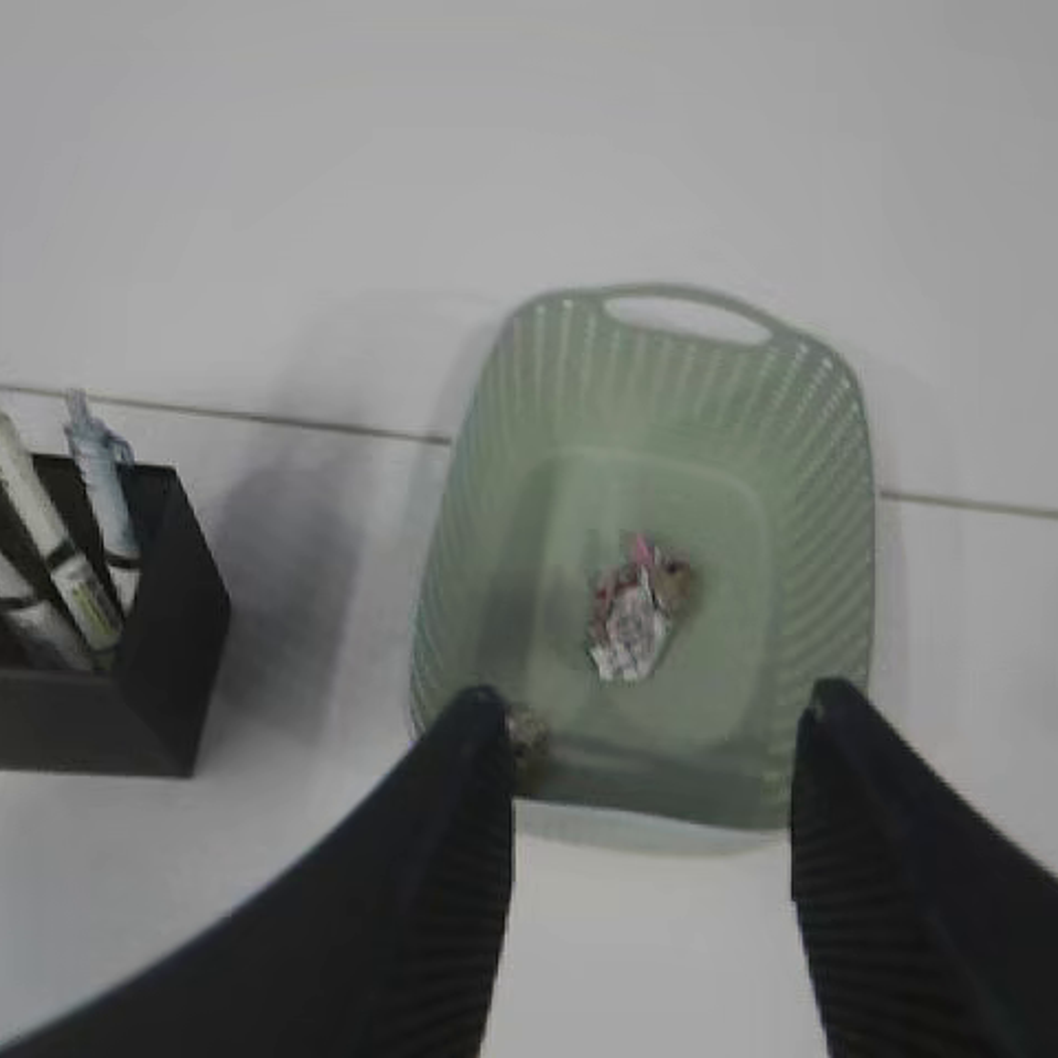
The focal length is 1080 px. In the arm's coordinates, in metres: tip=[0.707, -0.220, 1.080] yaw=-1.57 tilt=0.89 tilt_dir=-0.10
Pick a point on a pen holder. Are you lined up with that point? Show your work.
Pen holder: at (20, 717)
Spot straight below the gripper: (522, 931)
Error right in the image: about -0.159 m
Error up in the image: about 0.057 m
Image right, in the arm's axes = (cos(yaw), sin(yaw)) = (cos(-1.57), sin(-1.57)) = (0.001, -1.000)
Image up, in the arm's axes = (-sin(yaw), cos(yaw)) = (1.000, 0.001)
Move = error right * image right + error up * image up = -0.159 * (0.001, -1.000) + 0.057 * (1.000, 0.001) = (0.057, 0.159) m
Target = tip + move = (0.707, -0.220) + (0.057, 0.159) = (0.764, -0.061) m
Length of the move = sqrt(0.057^2 + 0.159^2) = 0.169 m
Lined up (within 0.02 m)? 0.169 >= 0.02, so no
